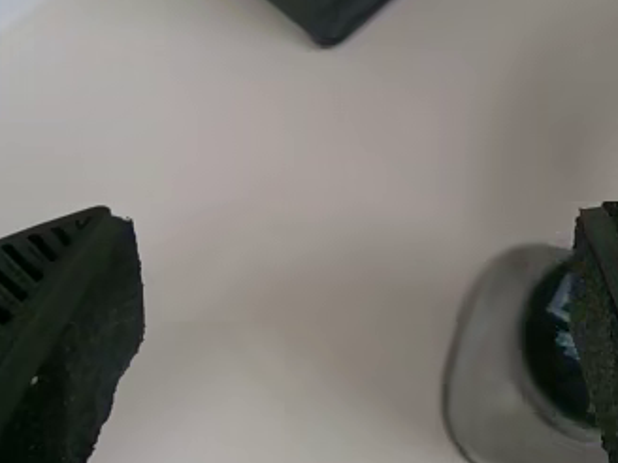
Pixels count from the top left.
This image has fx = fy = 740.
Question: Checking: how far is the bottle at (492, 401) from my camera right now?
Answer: 302 mm.

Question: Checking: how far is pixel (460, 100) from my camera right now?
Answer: 341 mm.

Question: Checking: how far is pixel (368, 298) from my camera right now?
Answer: 323 mm.

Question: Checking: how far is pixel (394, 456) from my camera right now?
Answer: 304 mm.

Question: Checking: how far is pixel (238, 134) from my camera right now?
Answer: 356 mm.

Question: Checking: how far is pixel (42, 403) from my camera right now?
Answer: 91 mm.

